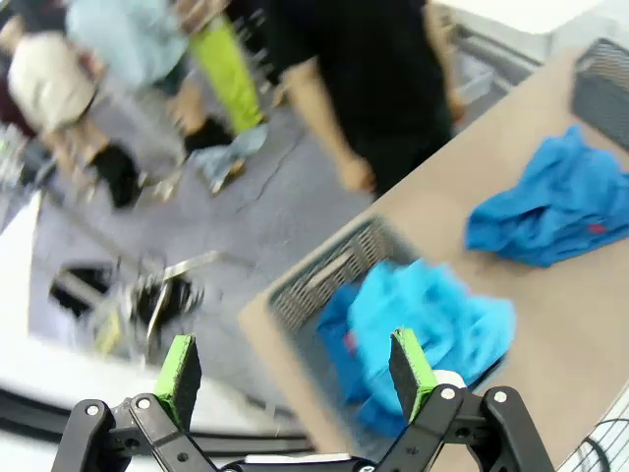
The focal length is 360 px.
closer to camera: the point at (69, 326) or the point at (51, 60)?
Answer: the point at (51, 60)
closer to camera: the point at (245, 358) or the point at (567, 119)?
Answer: the point at (567, 119)
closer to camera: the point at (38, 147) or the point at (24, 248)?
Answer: the point at (24, 248)
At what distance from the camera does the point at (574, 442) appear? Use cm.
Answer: 37 cm
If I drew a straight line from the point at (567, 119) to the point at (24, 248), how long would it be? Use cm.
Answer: 202 cm
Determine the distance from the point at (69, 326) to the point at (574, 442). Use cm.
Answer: 275 cm
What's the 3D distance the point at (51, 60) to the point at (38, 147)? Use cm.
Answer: 240 cm
